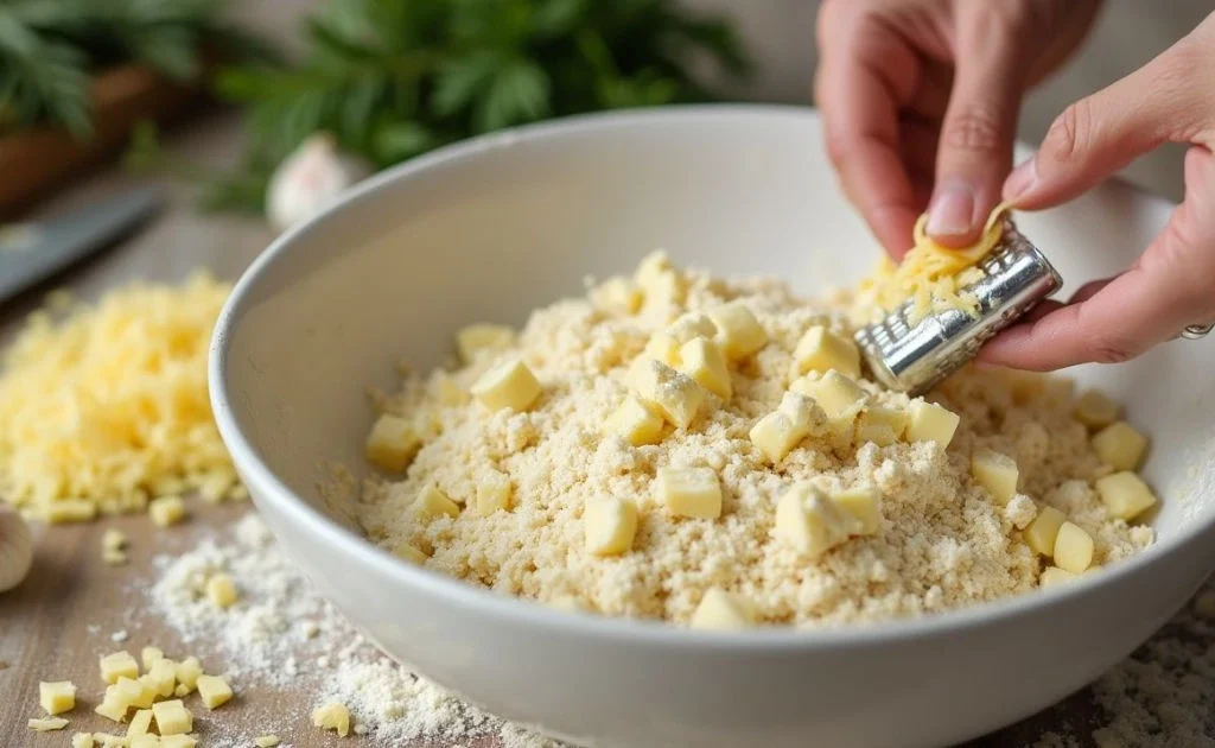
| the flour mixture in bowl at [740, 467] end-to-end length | 24.4 centimeters |
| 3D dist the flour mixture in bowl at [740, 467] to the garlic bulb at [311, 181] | 35.6 centimeters |
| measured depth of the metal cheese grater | 55.5 centimeters |
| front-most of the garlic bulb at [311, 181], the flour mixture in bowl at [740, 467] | the flour mixture in bowl |
